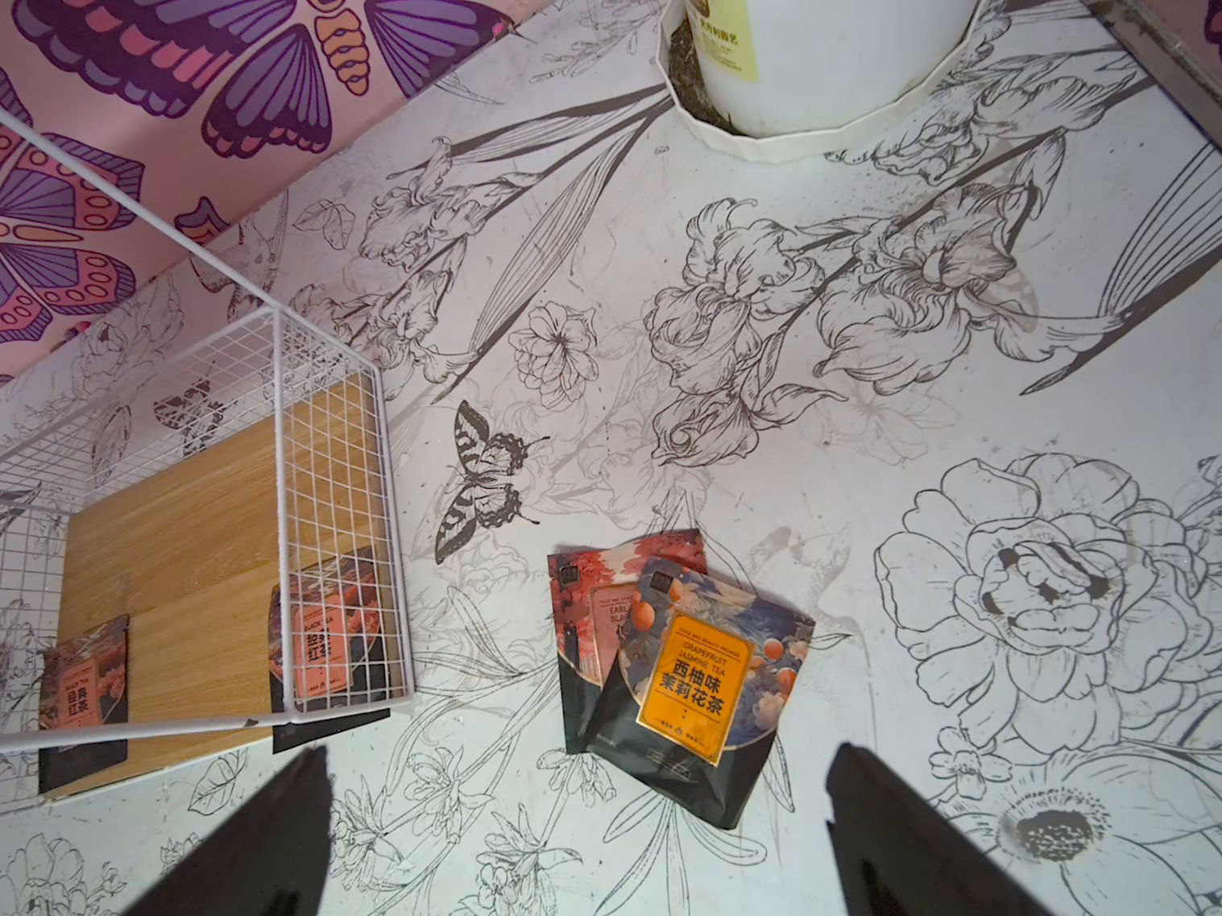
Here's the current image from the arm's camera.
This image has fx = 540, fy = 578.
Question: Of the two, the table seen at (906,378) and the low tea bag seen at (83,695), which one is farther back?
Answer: low tea bag

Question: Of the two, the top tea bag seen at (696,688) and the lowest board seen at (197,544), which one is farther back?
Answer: lowest board

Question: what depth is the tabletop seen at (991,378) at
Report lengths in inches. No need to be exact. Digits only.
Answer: 9

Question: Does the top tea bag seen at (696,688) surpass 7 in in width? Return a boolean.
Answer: false

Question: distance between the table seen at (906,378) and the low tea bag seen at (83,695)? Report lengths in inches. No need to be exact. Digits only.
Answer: 21

